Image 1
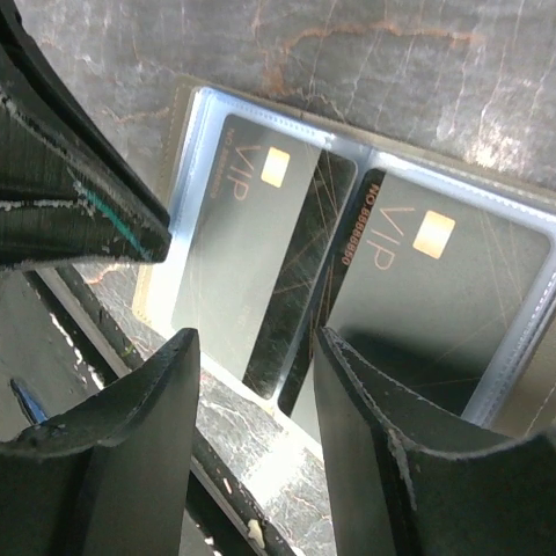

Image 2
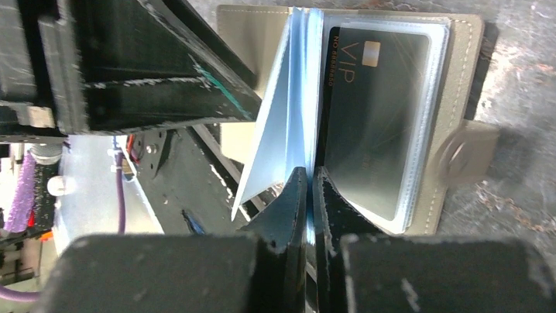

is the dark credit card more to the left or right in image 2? Right.
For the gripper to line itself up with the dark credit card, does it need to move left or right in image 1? Right.
